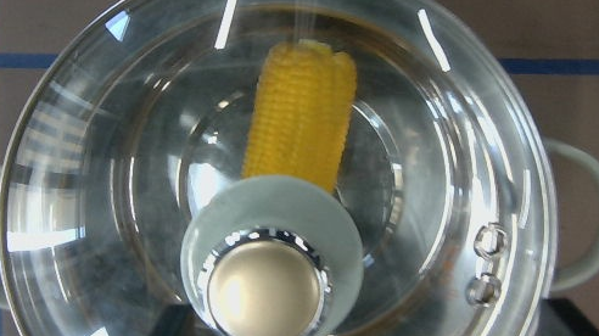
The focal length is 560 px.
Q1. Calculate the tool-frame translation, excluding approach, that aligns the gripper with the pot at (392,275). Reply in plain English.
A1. The alignment correction needed for the pot at (392,275) in the tool frame is 2.9 cm to the right and 5.7 cm down.

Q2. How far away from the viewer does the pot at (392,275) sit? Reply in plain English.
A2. Along the camera's viewing axis, the pot is 32.8 cm out.

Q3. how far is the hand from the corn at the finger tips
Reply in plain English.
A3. The gap from the gripper tips to the corn is around 13.2 cm.

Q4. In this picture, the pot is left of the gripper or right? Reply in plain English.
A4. With the gripper as reference, the pot sits to the right.

